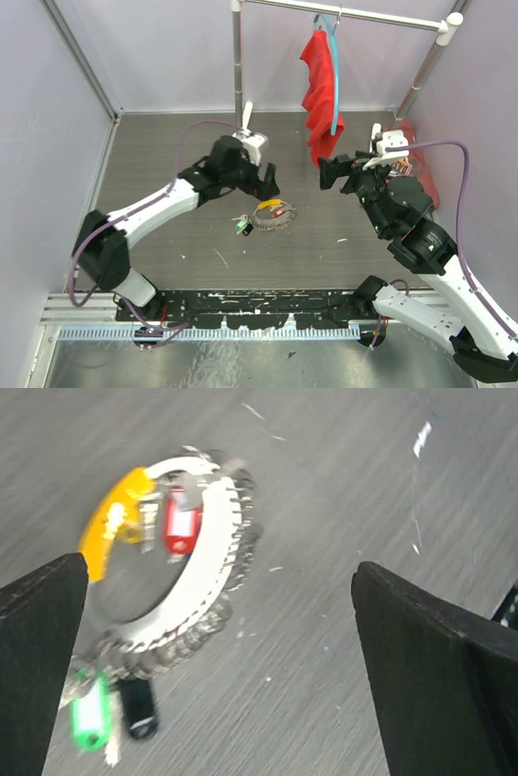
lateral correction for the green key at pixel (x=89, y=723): Left
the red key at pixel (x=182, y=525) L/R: Left
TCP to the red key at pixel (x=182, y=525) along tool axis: 111 millimeters
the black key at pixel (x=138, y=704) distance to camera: 294 millimeters
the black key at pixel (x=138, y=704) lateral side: Left
